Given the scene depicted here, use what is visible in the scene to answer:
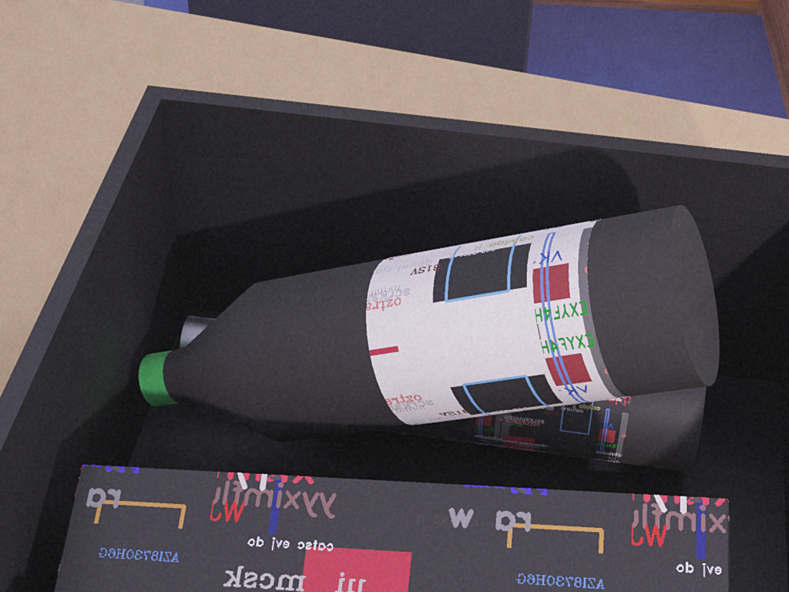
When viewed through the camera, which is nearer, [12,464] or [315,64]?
[12,464]

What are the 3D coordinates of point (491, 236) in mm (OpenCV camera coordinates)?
(57, -35, 852)

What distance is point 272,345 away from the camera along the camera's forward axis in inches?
29.18

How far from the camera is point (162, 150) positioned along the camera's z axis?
2.745ft

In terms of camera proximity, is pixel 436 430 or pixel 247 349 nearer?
pixel 247 349

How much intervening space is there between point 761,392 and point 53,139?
53.5cm

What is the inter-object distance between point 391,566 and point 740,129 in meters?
0.566

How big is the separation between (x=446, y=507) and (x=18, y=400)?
0.200 meters

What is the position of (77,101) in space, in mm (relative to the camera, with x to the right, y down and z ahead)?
(-240, -147, 1096)

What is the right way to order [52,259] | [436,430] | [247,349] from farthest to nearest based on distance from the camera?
[52,259], [436,430], [247,349]

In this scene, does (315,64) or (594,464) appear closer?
(594,464)

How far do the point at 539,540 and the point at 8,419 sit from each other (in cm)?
24.3

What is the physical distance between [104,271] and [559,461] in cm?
28.8

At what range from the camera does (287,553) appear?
0.653 m

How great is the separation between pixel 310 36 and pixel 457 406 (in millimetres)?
521

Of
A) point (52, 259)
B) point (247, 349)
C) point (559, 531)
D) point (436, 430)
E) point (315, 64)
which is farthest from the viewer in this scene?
point (315, 64)

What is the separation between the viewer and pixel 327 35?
7.627 ft

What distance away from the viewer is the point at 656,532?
63.8 centimetres

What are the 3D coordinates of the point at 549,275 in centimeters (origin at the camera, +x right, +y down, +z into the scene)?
(7.3, -1.0, 68.5)

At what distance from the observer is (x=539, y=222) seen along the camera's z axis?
2.752 ft

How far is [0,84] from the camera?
1.110m

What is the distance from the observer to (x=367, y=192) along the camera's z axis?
0.844 metres

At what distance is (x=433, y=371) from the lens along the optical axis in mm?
709
